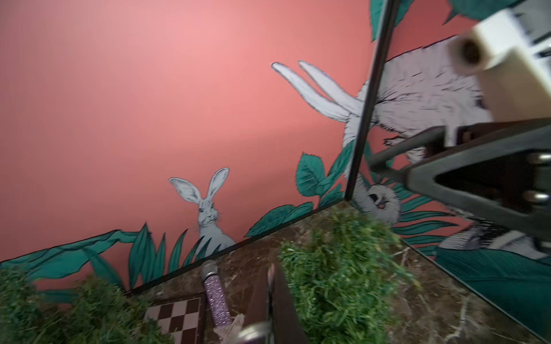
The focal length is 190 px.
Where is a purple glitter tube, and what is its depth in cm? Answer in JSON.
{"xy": [209, 269], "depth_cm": 56.3}
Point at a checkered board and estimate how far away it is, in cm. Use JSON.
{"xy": [178, 314], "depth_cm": 47.5}
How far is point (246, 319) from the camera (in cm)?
6.4
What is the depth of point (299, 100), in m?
0.641
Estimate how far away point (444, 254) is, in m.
0.662
